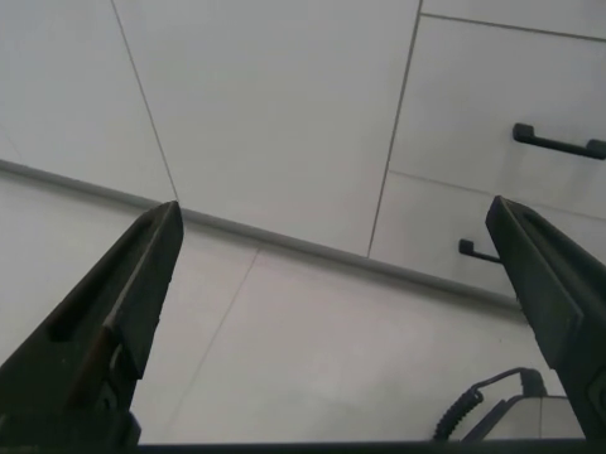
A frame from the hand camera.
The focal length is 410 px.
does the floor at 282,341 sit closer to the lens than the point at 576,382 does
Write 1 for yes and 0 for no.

0

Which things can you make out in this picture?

White cabinet fronts, black handles, pale floor, gripper fingers, an object with a coiled black cord

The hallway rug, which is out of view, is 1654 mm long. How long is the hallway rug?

The hallway rug is 1654 mm long.

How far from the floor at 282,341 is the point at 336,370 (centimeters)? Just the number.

11.3

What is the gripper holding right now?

Nothing

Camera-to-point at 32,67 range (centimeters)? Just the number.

68.1

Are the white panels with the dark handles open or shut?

Shut

